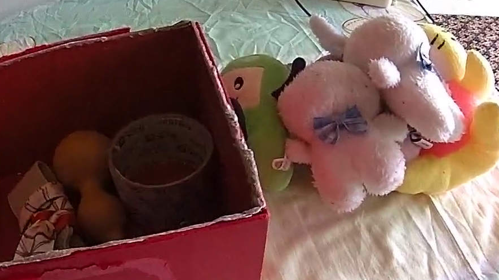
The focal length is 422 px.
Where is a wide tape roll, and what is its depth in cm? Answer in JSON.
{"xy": [163, 158], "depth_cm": 34.9}
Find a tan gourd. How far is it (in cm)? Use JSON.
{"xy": [90, 180], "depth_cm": 30.7}
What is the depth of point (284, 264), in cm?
29.6
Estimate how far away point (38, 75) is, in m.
0.286
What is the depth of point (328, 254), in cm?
29.9
